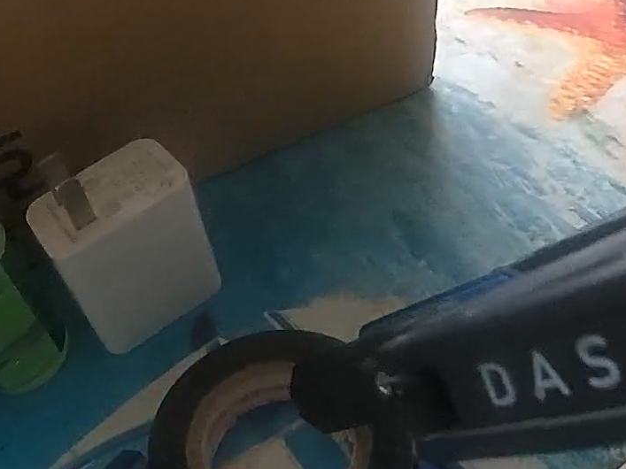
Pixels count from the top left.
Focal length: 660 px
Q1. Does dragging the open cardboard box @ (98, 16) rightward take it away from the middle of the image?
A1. No.

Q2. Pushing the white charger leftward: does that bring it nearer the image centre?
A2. No.

